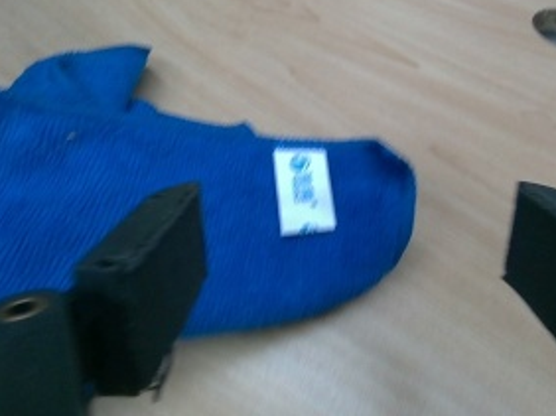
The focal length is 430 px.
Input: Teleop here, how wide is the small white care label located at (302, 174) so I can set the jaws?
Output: About 21 mm, judging by the image.
